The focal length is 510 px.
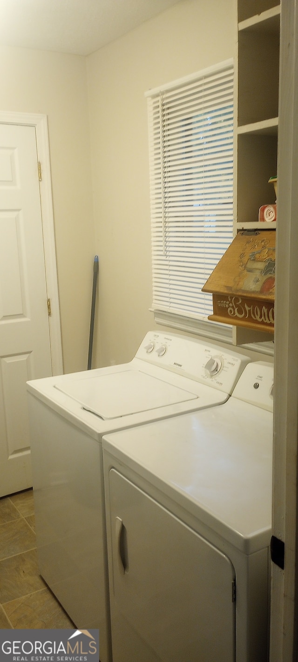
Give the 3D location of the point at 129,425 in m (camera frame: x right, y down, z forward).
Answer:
(-0.06, 0.31, 1.65)

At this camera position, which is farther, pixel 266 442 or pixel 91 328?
pixel 91 328

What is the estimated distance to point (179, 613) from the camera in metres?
1.27

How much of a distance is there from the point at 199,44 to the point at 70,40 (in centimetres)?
86

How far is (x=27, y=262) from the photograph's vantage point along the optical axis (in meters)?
2.98

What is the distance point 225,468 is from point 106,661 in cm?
99

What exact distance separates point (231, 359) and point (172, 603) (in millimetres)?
892

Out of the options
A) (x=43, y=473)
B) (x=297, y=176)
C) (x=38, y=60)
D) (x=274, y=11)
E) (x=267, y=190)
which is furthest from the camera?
(x=38, y=60)

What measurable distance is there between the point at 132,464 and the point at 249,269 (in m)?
0.64

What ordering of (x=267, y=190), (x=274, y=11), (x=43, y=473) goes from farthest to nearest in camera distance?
(x=43, y=473)
(x=267, y=190)
(x=274, y=11)

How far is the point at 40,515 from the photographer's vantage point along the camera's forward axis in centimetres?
227

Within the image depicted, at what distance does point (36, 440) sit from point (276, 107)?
5.16 feet

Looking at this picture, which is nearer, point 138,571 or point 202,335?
point 138,571

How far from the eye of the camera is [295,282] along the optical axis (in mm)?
744

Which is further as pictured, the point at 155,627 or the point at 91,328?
the point at 91,328

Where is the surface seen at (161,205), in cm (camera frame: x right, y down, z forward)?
(6, -61, 248)

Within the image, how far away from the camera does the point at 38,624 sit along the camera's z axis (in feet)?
6.88

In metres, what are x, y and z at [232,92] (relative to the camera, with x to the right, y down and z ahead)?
(0.32, -0.92, 1.97)

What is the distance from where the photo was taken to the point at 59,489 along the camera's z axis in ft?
6.56

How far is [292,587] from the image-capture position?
827mm

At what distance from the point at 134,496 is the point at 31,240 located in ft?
6.36

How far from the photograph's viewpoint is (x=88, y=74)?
9.76ft

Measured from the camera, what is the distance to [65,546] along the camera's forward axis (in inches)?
79.1
